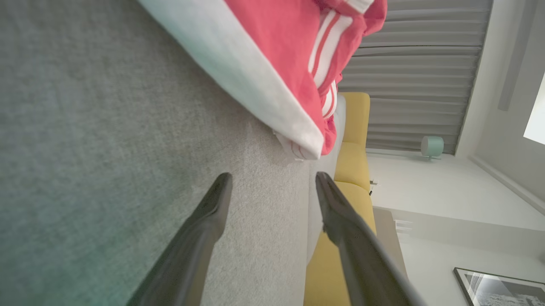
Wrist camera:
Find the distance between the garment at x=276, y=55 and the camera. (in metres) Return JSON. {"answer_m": 0.075}
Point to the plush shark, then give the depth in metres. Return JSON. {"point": null, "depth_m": null}
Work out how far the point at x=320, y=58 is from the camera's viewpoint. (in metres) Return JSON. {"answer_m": 0.130}
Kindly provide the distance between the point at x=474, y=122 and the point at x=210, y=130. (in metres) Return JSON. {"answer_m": 4.177}
